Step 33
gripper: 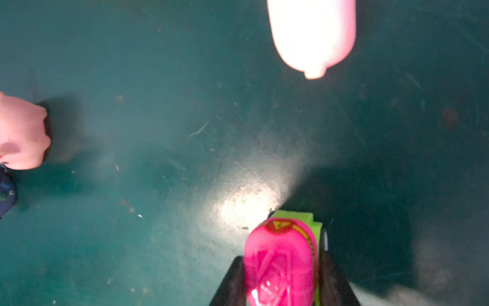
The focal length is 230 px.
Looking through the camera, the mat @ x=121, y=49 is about 0.144 m away.
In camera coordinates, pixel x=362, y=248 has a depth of 0.099 m.
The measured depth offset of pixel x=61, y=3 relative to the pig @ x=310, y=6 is 0.092 m.
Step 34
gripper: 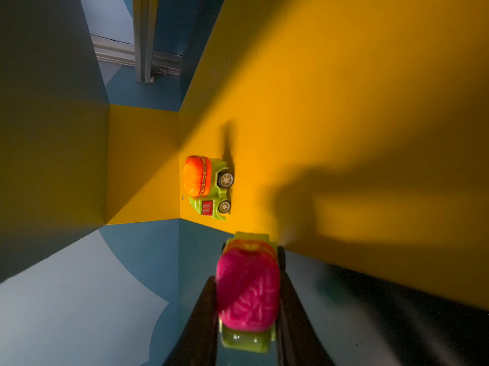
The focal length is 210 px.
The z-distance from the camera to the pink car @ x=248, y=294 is 0.077 m.
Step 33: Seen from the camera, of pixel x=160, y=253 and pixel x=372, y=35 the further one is pixel x=160, y=253.
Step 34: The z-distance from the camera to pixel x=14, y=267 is 0.092 m.
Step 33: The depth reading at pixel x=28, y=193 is 0.213 m.
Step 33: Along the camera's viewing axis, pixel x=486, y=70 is 0.068 m out.
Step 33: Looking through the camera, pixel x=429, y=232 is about 0.085 m away.
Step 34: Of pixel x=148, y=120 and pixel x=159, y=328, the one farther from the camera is pixel x=159, y=328.
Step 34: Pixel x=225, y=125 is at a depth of 0.180 m.
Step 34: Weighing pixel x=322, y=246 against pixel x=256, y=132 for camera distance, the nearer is pixel x=322, y=246.
